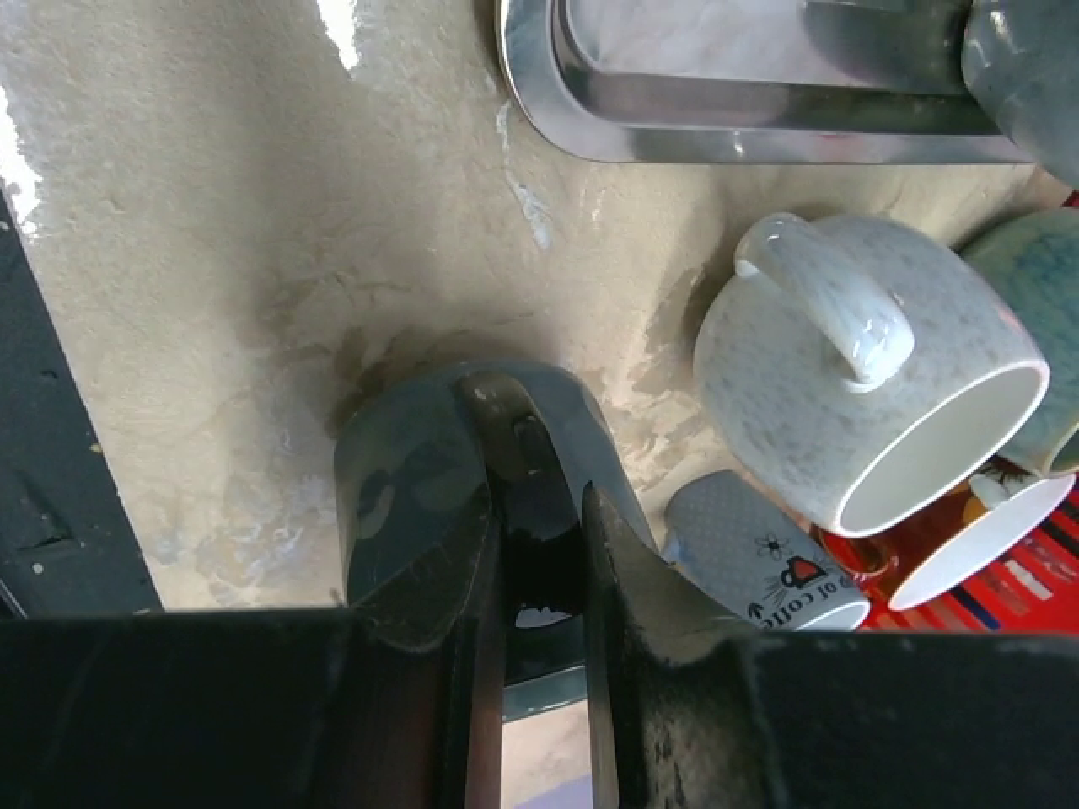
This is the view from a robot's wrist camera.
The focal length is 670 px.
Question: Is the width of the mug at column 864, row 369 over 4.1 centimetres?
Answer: yes

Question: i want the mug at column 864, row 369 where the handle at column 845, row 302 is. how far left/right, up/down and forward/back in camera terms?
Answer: left by 0.8 centimetres / up by 1.5 centimetres / back by 0.8 centimetres

